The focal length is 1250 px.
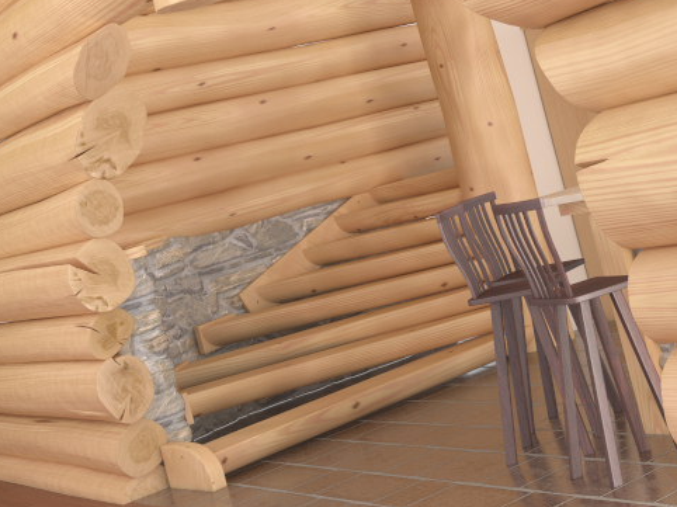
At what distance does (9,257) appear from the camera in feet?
29.1

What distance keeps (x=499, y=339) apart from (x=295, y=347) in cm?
284

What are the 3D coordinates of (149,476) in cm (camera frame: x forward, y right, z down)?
(780, -118, 139)

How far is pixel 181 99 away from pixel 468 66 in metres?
2.19

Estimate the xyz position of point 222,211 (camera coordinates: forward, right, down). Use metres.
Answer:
(9.61, -0.90, -0.33)

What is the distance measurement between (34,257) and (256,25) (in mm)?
2802

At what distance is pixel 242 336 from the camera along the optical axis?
30.9ft

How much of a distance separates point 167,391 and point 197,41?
2.96 m

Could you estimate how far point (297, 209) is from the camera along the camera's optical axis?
10.1 meters

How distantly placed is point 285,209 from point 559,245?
2163mm

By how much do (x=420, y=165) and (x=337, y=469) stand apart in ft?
13.2

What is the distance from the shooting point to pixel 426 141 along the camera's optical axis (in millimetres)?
10828

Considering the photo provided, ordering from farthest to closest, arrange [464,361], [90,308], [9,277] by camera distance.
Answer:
[464,361] > [9,277] > [90,308]

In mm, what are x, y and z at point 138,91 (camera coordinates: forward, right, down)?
(9261, -1508, -1215)

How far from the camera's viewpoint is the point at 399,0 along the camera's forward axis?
419 inches

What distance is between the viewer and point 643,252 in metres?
4.00

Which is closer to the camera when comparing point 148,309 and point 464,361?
point 148,309

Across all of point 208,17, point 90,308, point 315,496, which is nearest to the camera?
point 315,496

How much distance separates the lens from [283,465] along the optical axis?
768 centimetres

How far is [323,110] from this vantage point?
1020cm

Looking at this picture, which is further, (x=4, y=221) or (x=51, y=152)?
(x=4, y=221)

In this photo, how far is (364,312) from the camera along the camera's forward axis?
10362mm

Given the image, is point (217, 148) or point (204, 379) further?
point (217, 148)
